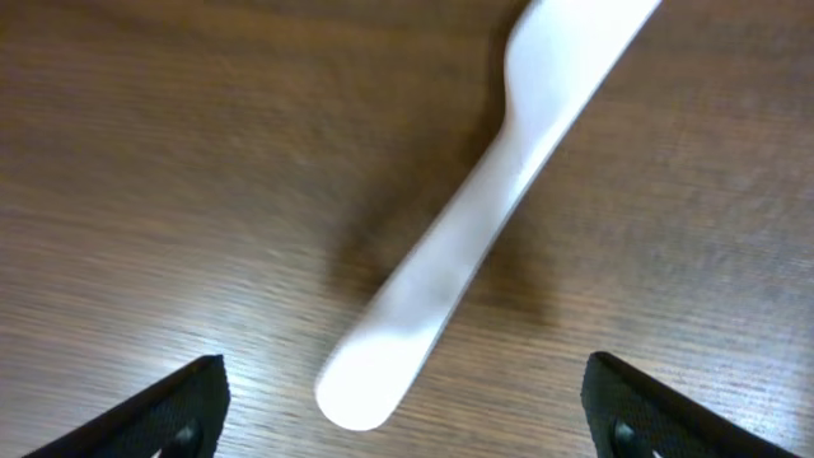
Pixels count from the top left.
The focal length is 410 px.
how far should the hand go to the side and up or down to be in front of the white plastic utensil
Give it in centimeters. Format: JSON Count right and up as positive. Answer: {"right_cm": 3.7, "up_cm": 7.1}
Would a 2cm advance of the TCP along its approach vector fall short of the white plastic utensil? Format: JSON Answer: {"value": true}
